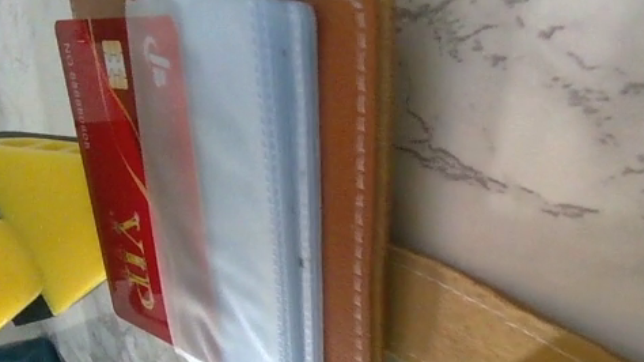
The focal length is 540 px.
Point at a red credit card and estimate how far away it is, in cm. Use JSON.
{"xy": [94, 53], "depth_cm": 12.8}
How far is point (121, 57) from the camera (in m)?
0.121
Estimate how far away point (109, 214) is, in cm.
14.8
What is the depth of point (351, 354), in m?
0.098
